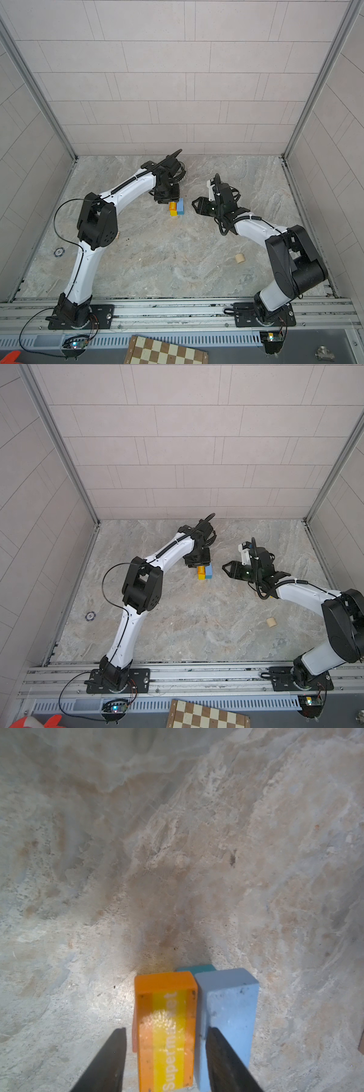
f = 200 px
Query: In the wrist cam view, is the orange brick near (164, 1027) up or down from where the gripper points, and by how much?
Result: Up by 0.5 centimeters
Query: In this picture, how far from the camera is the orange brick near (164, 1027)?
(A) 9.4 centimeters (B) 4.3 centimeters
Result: (A) 9.4 centimeters
